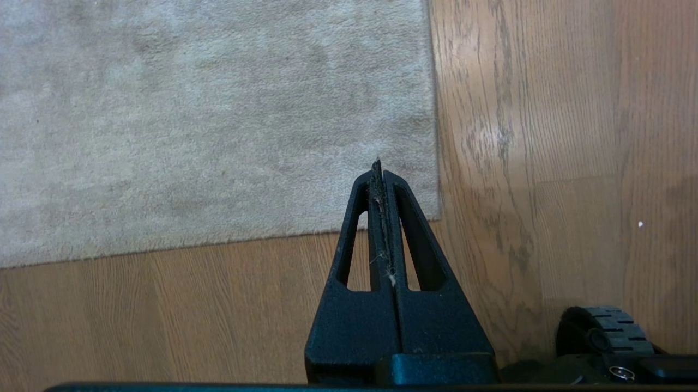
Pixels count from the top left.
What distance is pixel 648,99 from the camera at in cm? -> 53.1 cm
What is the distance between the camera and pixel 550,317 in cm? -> 57.1 cm
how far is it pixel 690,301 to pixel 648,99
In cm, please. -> 33.3 cm
